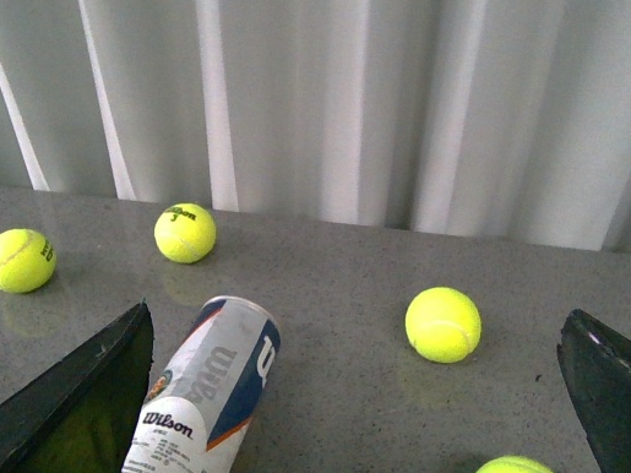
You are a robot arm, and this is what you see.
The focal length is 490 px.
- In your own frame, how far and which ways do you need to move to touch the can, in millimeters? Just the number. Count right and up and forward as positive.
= [-81, -205, 134]
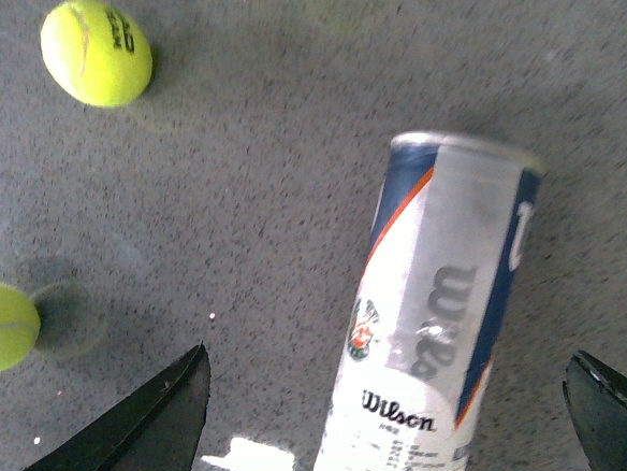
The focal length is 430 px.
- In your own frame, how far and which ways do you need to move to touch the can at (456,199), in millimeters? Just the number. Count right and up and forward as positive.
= [39, 3, 93]
